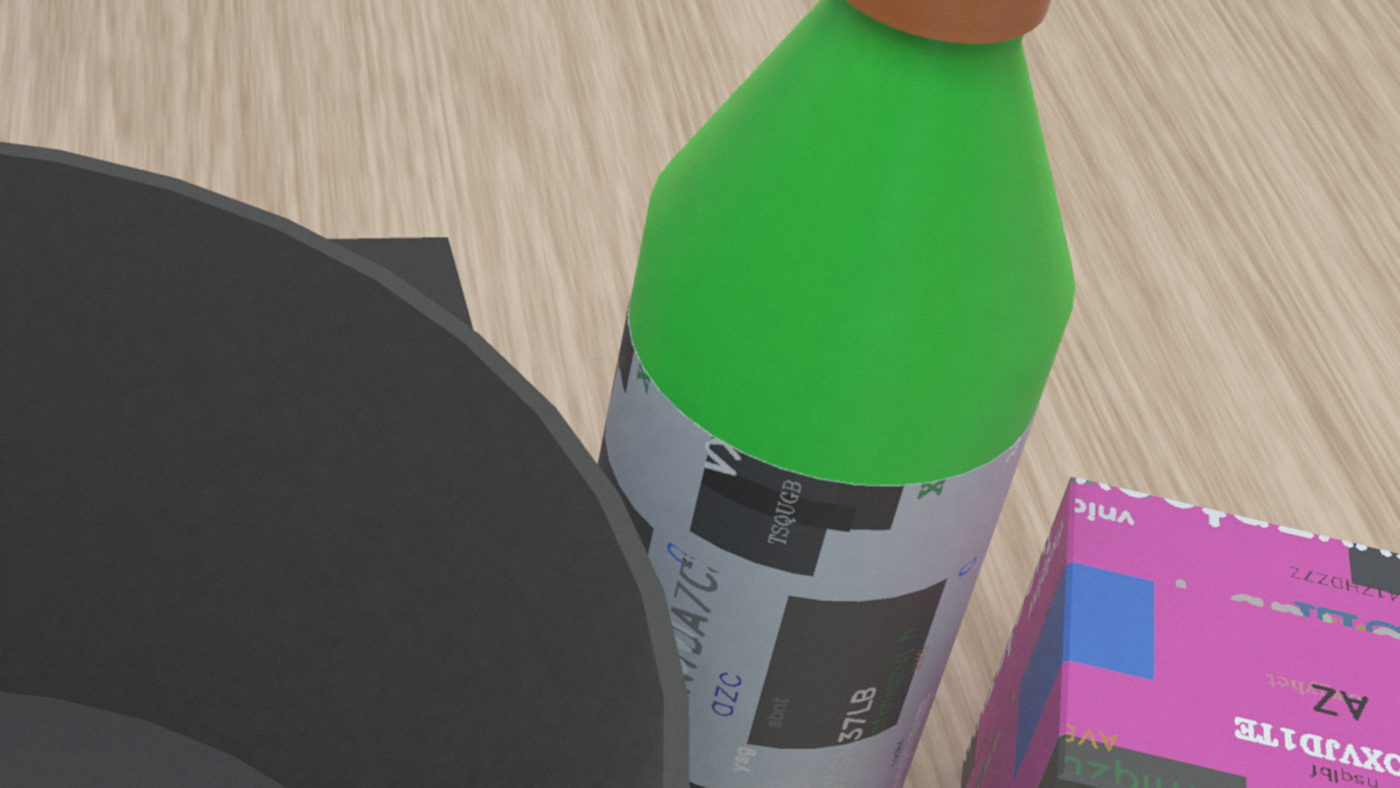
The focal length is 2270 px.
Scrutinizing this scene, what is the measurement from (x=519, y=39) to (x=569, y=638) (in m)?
0.307

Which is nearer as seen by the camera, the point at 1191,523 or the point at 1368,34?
the point at 1191,523

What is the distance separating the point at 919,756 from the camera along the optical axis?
0.420 metres

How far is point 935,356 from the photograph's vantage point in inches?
11.67

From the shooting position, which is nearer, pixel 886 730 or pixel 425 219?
pixel 886 730

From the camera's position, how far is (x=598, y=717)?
295mm

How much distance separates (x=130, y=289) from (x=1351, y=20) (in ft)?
1.458

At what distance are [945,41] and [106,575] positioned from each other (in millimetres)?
171

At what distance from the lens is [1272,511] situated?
0.491m

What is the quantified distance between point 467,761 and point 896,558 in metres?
0.074

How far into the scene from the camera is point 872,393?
0.975 ft

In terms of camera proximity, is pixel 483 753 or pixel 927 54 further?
pixel 483 753

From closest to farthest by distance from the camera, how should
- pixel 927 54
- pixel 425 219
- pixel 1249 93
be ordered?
pixel 927 54, pixel 425 219, pixel 1249 93

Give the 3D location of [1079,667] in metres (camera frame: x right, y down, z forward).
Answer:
(0.057, 0.041, 0.339)

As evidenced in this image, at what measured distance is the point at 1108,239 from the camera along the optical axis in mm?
559

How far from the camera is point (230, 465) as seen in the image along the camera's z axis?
348 millimetres

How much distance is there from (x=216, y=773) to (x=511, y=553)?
9.9 cm

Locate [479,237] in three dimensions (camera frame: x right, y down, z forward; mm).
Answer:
(-50, -36, 516)

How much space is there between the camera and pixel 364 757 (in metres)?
0.366

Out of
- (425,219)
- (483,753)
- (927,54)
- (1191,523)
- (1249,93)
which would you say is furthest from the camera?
(1249,93)

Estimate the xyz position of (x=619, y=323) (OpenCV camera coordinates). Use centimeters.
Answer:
(-1.8, -1.6, 50.1)

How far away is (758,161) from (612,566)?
57 millimetres

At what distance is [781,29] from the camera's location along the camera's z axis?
60.8 centimetres
